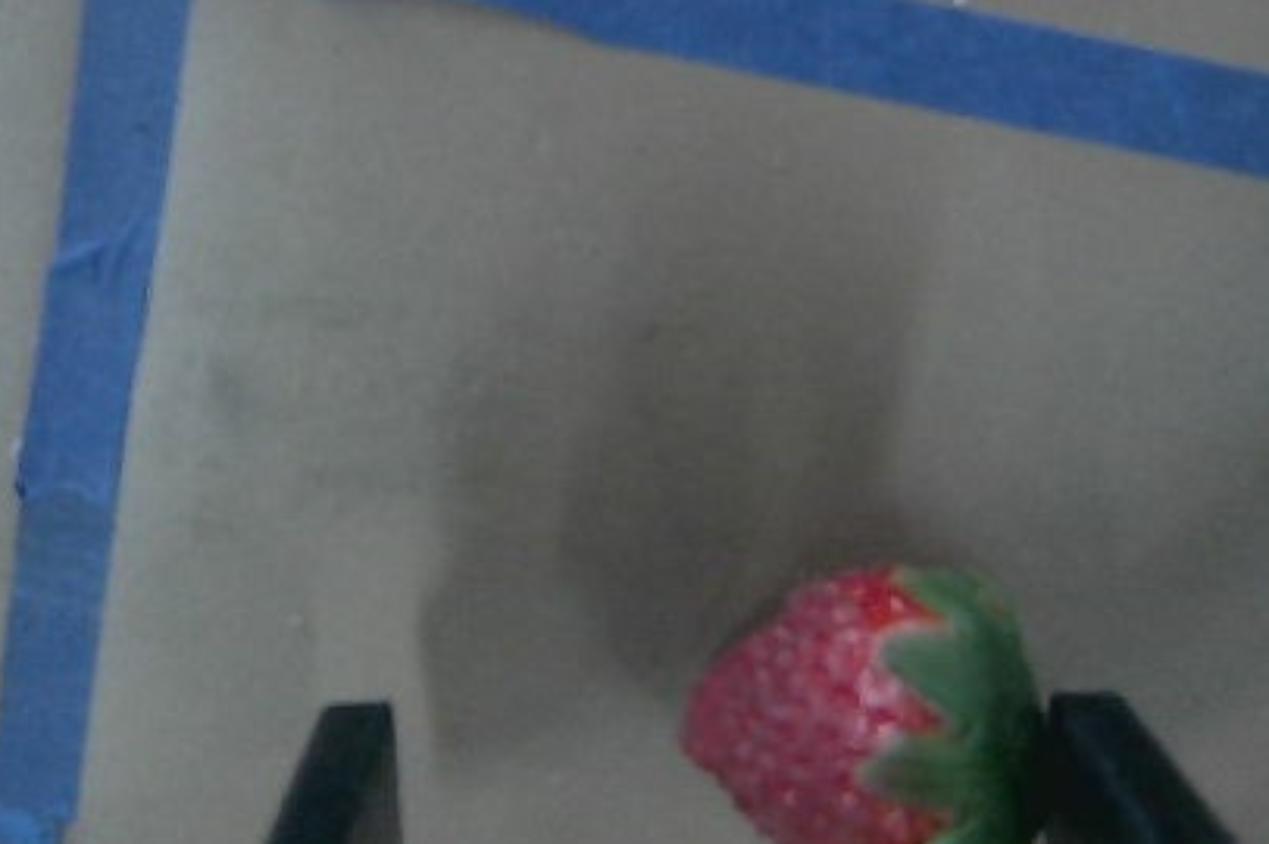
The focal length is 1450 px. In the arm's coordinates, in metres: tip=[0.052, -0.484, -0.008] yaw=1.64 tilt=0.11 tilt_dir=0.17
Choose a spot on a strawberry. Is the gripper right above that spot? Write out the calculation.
Strawberry: pixel (870, 723)
Spot straight below the gripper: (717, 759)
Error right in the picture: about 0.011 m
Error up in the picture: about 0.021 m
Picture right, in the arm's axes = (cos(yaw), sin(yaw)) = (cos(1.64), sin(1.64)) = (-0.069, 0.998)
Picture up, in the arm's axes = (-sin(yaw), cos(yaw)) = (-0.998, -0.069)
Move = error right * picture right + error up * picture up = 0.011 * (-0.069, 0.998) + 0.021 * (-0.998, -0.069) = (-0.022, 0.010) m
New position = tip + move = (0.052, -0.484) + (-0.022, 0.010) = (0.030, -0.474) m
Length of the move = sqrt((-0.022)^2 + 0.010^2) = 0.024 m
Lined up (within 0.02 m)? 0.024 >= 0.02, so no
